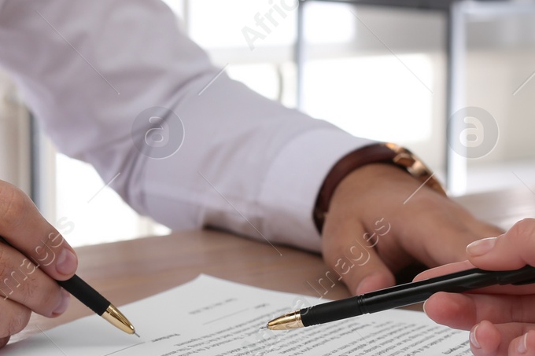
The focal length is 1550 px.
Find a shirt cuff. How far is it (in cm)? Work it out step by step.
Pixel: (302, 185)
Endpoints: (274, 240), (330, 128)
Span in pixels = √((330 − 274)² + (240 − 128)²) = 125 px
True span ≈ 6.5 cm
Distance = focal length × true span ÷ span in pixels = 1550 × 6.5 ÷ 125 = 80.6 cm
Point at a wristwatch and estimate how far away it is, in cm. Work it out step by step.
Pixel: (371, 159)
Endpoints: (319, 189), (419, 158)
Span in pixels = √((419 − 319)² + (189 − 158)²) = 105 px
True span ≈ 5.3 cm
Distance = focal length × true span ÷ span in pixels = 1550 × 5.3 ÷ 105 = 78.2 cm
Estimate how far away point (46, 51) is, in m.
0.967
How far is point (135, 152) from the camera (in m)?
0.945
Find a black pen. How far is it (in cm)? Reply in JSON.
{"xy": [407, 296], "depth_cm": 57.8}
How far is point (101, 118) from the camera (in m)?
0.957
